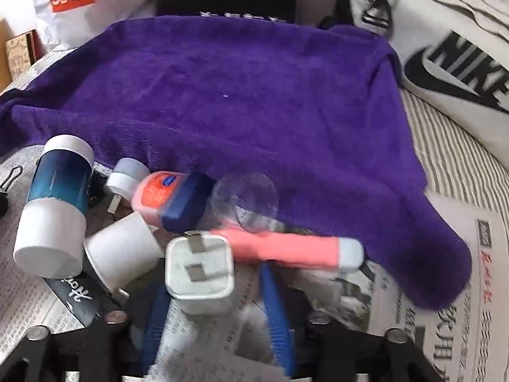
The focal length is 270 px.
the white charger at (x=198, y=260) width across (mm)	27
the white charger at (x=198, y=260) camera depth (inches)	4.1
